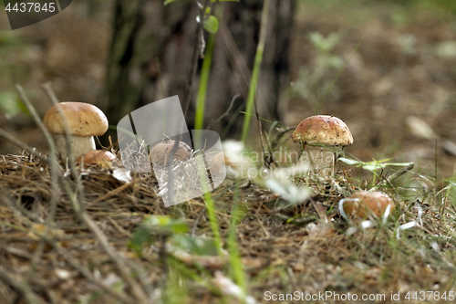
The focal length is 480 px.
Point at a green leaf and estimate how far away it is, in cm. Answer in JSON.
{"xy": [195, 245], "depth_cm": 42.8}
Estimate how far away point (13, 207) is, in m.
0.474
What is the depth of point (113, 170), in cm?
54.6
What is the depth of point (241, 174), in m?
0.583
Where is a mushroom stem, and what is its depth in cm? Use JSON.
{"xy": [76, 145], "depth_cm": 60.3}
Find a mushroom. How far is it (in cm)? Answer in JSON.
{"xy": [77, 127], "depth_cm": 56.0}
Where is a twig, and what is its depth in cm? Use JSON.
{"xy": [52, 152], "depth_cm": 44.2}
